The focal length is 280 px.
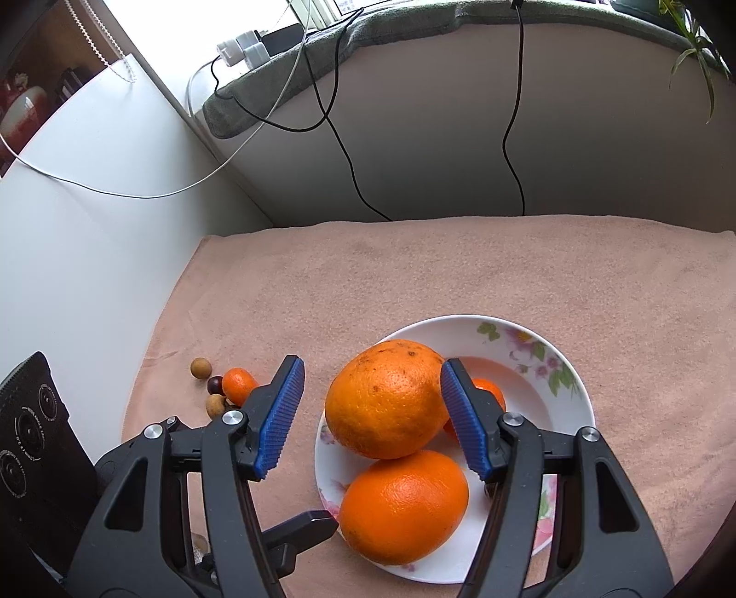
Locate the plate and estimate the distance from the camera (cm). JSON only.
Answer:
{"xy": [570, 368], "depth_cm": 13.1}

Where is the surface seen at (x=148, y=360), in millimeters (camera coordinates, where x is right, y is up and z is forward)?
(-347, -110, 335)

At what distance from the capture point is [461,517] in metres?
0.106

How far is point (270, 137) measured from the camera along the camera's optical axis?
37.8 centimetres

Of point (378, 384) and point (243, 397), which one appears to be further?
point (243, 397)

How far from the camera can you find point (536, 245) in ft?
0.697

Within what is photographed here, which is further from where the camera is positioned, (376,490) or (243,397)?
(243,397)

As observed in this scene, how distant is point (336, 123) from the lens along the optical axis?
13.05 inches

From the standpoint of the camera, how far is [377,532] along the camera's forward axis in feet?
0.313

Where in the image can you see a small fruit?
(491, 388)

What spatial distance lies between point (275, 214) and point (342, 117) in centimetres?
30.0

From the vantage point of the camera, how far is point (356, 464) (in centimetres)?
16.6

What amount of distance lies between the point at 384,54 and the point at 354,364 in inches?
12.42

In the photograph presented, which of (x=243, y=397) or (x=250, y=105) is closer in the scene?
(x=243, y=397)

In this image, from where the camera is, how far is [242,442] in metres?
0.067

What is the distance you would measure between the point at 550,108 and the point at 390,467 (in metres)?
0.372

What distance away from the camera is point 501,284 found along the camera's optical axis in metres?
0.211

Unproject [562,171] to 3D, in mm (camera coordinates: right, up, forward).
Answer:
(254, 157, 287)

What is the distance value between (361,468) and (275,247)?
27.2cm
